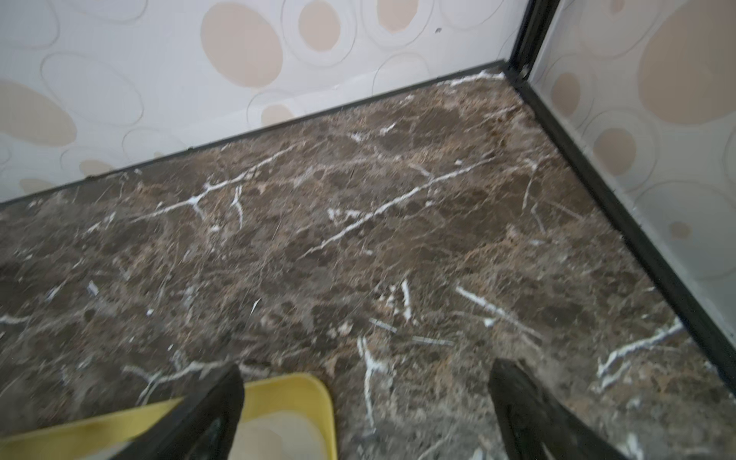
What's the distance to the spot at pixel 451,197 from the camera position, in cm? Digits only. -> 32.0
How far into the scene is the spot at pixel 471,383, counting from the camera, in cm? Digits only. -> 23.4
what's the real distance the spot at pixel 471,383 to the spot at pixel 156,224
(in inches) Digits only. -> 17.5
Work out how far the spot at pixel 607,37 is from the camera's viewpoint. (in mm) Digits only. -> 312
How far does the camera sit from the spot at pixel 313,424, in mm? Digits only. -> 230
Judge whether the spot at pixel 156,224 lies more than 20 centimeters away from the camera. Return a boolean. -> True
